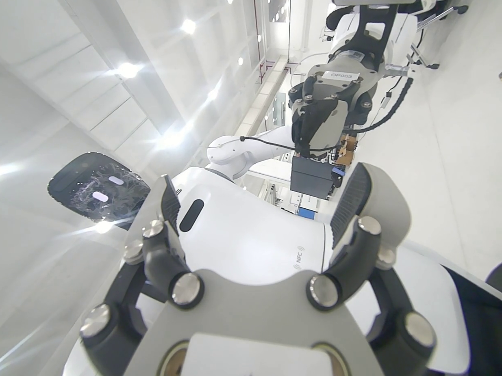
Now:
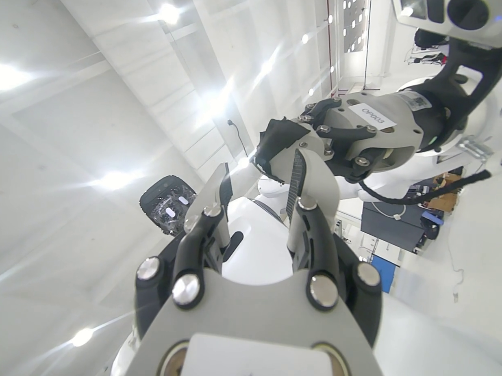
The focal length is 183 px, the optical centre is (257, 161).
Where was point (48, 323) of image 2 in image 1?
out of view
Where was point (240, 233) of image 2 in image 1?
[200, 200]
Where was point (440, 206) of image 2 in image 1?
[343, 162]
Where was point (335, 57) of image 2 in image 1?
[262, 26]
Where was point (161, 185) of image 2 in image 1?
[78, 166]
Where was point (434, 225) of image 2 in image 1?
[339, 177]
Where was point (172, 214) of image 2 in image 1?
[104, 198]
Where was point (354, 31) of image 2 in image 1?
out of view
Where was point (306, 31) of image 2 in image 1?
out of view
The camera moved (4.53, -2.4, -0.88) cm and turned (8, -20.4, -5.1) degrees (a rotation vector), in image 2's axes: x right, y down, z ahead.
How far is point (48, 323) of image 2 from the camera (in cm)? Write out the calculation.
Match in image 1: out of view, so can't triangulate
Depth by eye ≈ 284.5 cm
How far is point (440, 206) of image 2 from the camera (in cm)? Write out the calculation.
Match in image 1: (343, 162)
Lens distortion: small
Corrected for the turn = (343, 162) rotated by (-8, 20.4, 5.1) degrees = (444, 206)
Disparity in x = 444 - 440 = 4 px, too small to triangulate
Depth by eye ≈ 348.4 cm
